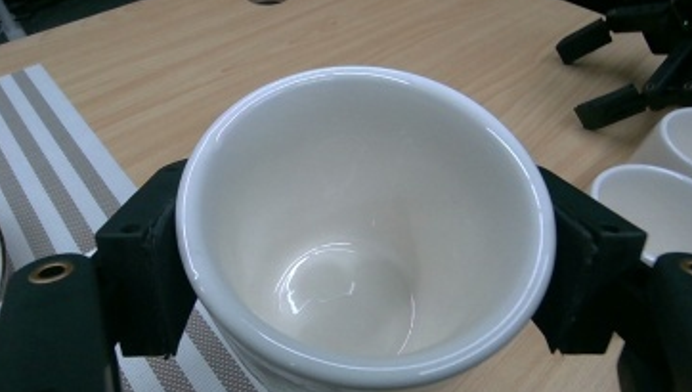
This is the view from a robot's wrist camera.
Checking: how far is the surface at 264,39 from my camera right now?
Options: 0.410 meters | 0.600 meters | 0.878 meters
0.410 meters
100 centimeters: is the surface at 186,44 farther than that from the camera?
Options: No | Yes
No
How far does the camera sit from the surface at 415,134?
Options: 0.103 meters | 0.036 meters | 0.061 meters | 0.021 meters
0.103 meters
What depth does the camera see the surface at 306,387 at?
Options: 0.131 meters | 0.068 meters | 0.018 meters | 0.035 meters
0.068 meters
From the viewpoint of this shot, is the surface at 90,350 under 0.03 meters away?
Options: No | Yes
No
